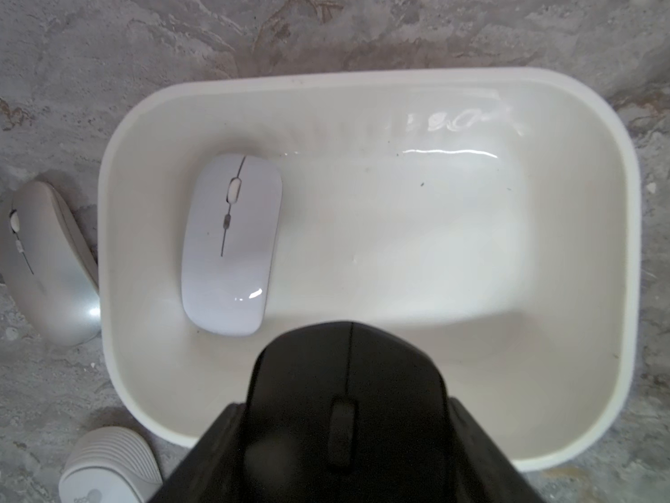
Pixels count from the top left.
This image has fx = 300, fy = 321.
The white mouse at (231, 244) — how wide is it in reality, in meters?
about 0.055 meters
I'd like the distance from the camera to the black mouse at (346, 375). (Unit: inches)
about 3.2 inches
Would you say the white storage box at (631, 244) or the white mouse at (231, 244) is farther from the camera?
the white mouse
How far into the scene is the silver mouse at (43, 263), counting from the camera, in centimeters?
about 19.7 centimeters
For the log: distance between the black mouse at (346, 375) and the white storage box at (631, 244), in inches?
about 5.1 inches
